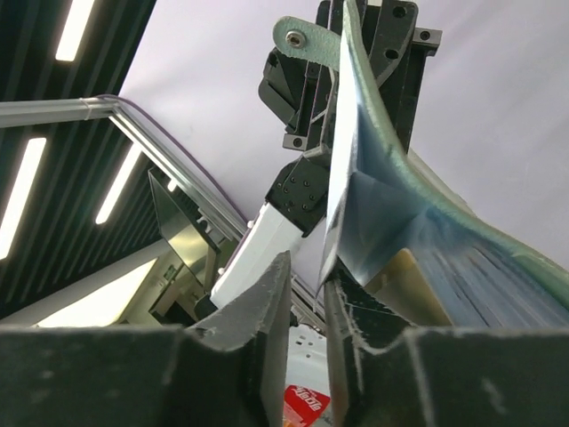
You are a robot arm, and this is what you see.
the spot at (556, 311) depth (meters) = 0.090
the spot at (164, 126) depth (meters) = 0.869
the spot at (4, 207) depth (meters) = 2.725
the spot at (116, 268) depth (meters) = 4.449
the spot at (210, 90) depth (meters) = 0.779
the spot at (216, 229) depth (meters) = 0.844
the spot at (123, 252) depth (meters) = 4.573
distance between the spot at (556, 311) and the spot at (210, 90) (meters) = 0.770
